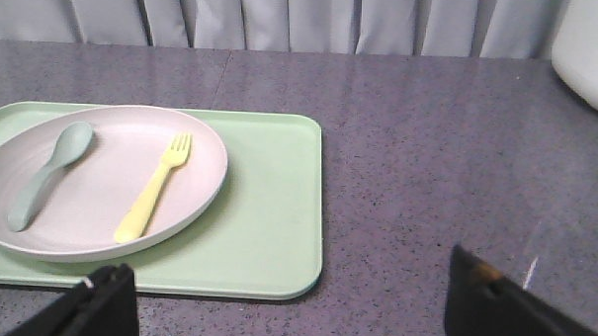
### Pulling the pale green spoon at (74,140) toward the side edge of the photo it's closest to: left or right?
left

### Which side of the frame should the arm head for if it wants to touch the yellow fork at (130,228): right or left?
left

